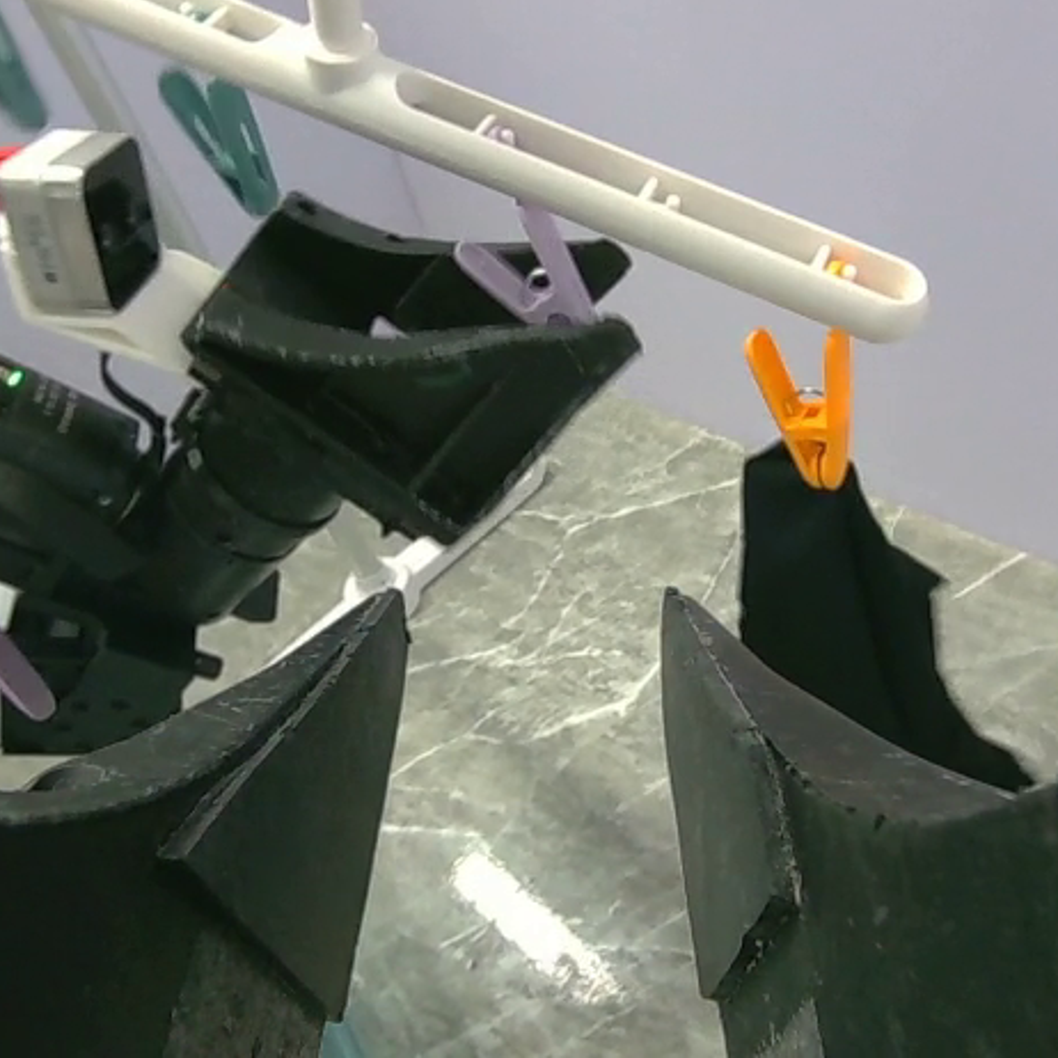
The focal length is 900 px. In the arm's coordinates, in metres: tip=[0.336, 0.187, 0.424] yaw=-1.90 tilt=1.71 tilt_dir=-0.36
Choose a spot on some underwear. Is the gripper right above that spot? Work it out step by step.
Underwear: at (853, 624)
Going straight down, the gripper lands: below the image
Error right in the image ≈ 0.070 m
Error up in the image ≈ 0.093 m
Image right, in the arm's axes = (cos(yaw), sin(yaw)) = (cos(-1.90), sin(-1.90)) = (-0.323, -0.946)
Image up, in the arm's axes = (-sin(yaw), cos(yaw)) = (0.946, -0.323)
Move = error right * image right + error up * image up = 0.070 * (-0.323, -0.946) + 0.093 * (0.946, -0.323) = (0.065, -0.096) m
Goal = tip + move = (0.336, 0.187) + (0.065, -0.096) = (0.401, 0.091) m
Length of the move = sqrt(0.065^2 + (-0.096)^2) = 0.116 m
Lined up (within 0.02 m)? 0.116 >= 0.02, so no
